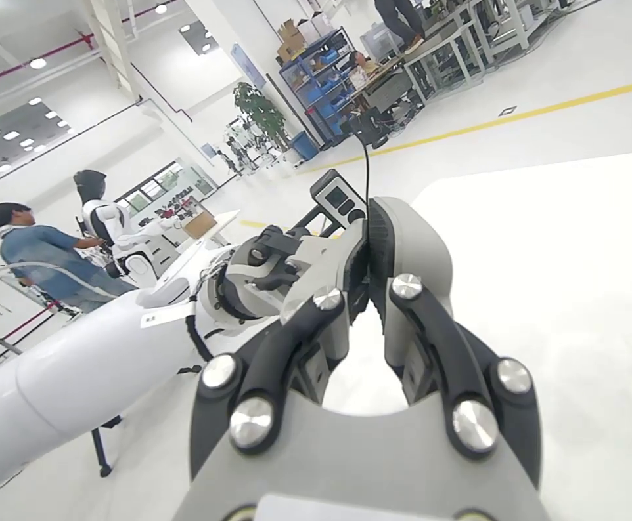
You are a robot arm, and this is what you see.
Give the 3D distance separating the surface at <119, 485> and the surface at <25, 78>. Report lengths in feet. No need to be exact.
22

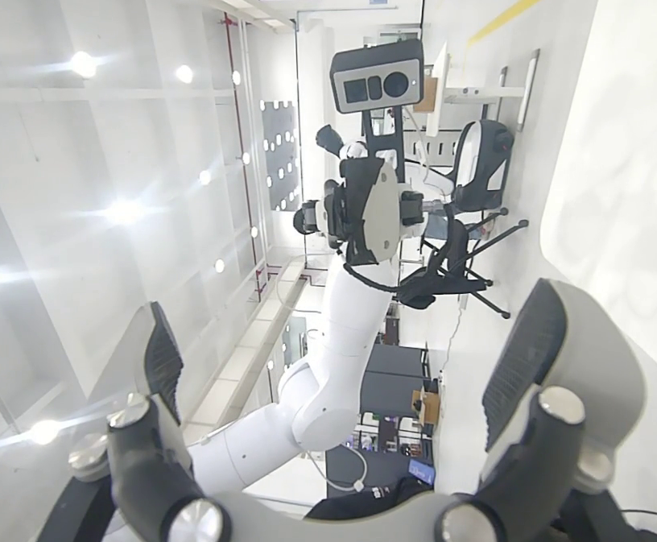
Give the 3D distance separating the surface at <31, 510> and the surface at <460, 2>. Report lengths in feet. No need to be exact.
25

